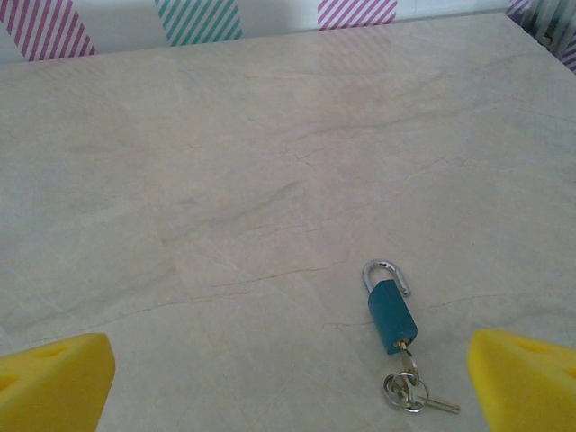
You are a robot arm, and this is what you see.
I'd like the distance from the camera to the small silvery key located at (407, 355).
5.8in or so.
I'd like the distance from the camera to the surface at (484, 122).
10.4in or so.
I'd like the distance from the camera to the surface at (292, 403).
5.9in or so.
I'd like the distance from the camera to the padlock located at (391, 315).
6.0in or so.
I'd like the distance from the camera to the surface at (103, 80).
14.4in or so.
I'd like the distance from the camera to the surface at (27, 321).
7.4in or so.
